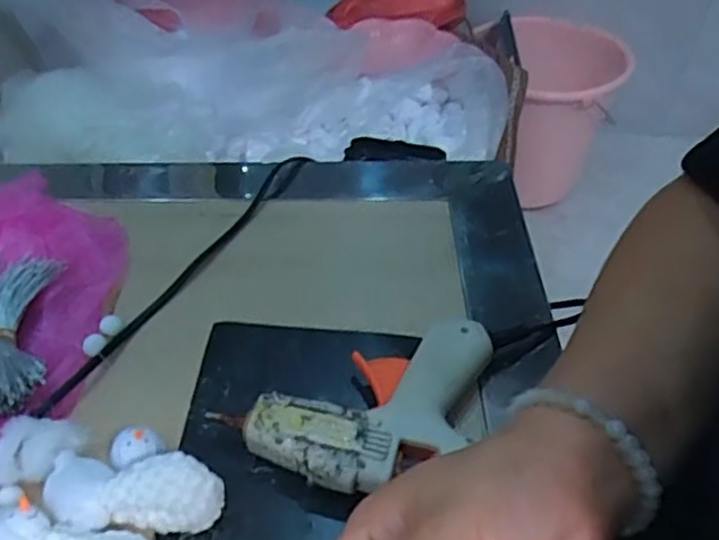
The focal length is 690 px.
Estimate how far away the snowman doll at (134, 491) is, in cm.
31.7
